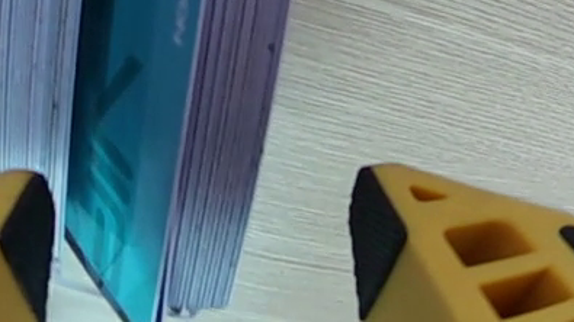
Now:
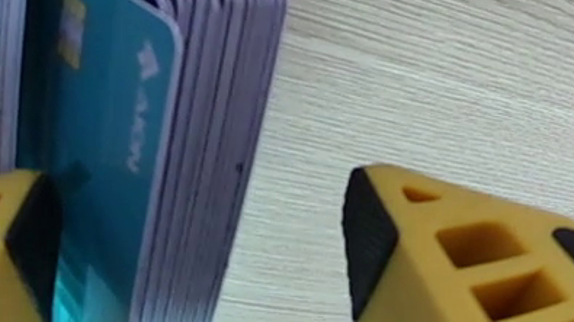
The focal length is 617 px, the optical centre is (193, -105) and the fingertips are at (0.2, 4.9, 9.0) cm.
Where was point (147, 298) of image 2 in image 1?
[189, 183]
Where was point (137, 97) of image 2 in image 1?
out of view
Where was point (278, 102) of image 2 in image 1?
[316, 51]
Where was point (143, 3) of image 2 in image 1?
out of view
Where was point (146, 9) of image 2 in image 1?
out of view
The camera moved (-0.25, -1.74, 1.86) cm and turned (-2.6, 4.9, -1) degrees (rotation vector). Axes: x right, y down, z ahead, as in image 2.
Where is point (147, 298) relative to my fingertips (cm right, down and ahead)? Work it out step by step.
Match in image 1: (189, 183)
Lens distortion: too large to triangulate
Depth ≈ 7.4 cm
Right of the camera ≈ -0.7 cm
Down from the camera ≈ 5.9 cm
Offset = (right, down, depth) − fingertips = (-0.7, 5.9, 7.4) − (0.2, 4.9, 9.0) = (-0.9, 1.0, -1.6) cm
Between the fingers? yes
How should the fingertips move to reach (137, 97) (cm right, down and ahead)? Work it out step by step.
Match in image 1: out of view, so can't triangulate
Depth ≈ 7.5 cm
Right of the camera = (x − centre x) × depth / focal length = (137 − 193) × 7.5 / 617 = -0.7 cm
Down from the camera = (y − centre y) × depth / focal length = (97 − (-105)) × 7.5 / 617 = 2.5 cm
Offset = (right, down, depth) − fingertips = (-0.7, 2.5, 7.5) − (0.2, 4.9, 9.0) = (-0.9, -2.4, -1.5) cm
Between the fingers? no
